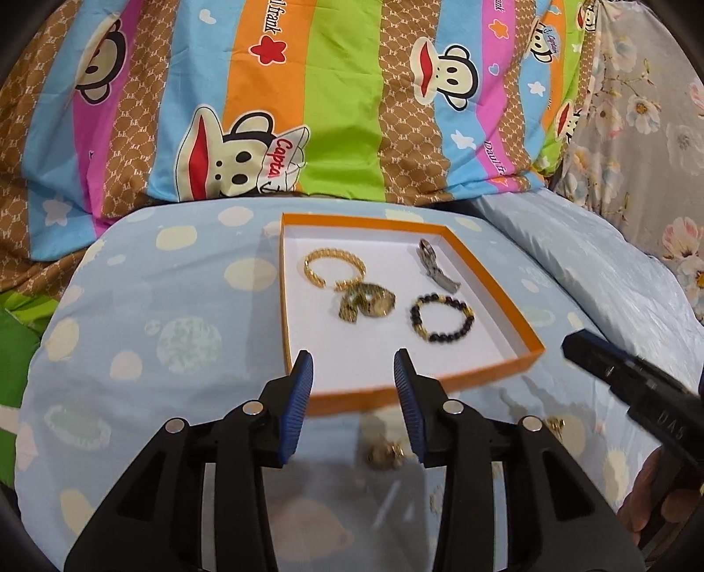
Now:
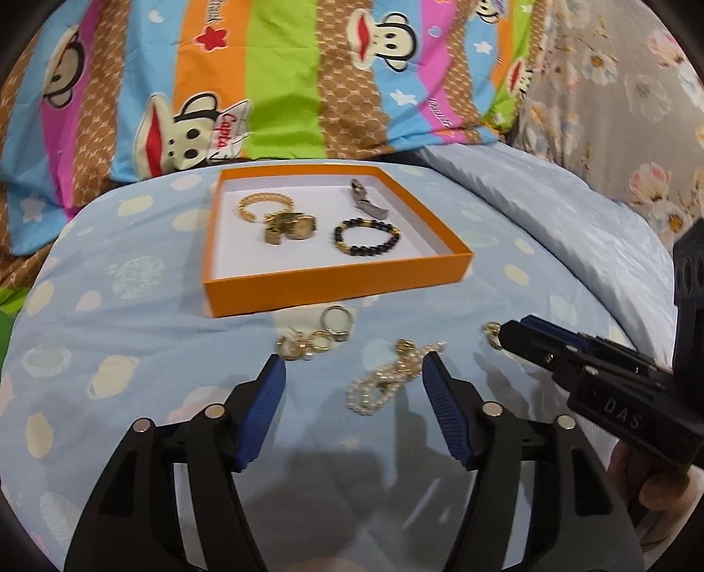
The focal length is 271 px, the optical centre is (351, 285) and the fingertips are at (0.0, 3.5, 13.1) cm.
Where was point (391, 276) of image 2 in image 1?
[476, 378]
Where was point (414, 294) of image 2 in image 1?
[489, 390]
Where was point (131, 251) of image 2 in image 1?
[176, 305]
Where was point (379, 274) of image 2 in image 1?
[467, 379]
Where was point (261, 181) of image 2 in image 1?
[326, 232]
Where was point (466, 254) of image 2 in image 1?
[539, 351]
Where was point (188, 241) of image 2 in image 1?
[247, 305]
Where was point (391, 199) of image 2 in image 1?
[461, 269]
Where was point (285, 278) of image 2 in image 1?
[384, 390]
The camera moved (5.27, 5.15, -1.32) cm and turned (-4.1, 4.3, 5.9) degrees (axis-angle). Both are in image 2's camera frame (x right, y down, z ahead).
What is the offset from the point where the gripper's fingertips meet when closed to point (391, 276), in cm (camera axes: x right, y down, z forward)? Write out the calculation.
In image 1: (476, 378)
Lens distortion: too large to triangulate
Estimated depth ≈ 19.3 cm
Right of the camera = (x − centre x) × depth / focal length = (391 − 351) × 19.3 / 271 = 2.8 cm
Down from the camera = (y − centre y) × depth / focal length = (276 − 285) × 19.3 / 271 = -0.6 cm
Offset = (right, down, depth) − fingertips = (2.8, -0.6, 19.3) − (0.0, 3.5, 13.1) = (2.8, -4.1, 6.2) cm
Between the fingers? no
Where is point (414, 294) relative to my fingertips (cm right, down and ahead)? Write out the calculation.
In image 1: (489, 390)
Lens distortion: too large to triangulate
Estimated depth ≈ 21.0 cm
Right of the camera = (x − centre x) × depth / focal length = (414 − 351) × 21.0 / 271 = 4.9 cm
Down from the camera = (y − centre y) × depth / focal length = (294 − 285) × 21.0 / 271 = 0.7 cm
Offset = (right, down, depth) − fingertips = (4.9, 0.7, 21.0) − (0.0, 3.5, 13.1) = (4.9, -2.8, 7.9) cm
Between the fingers? no
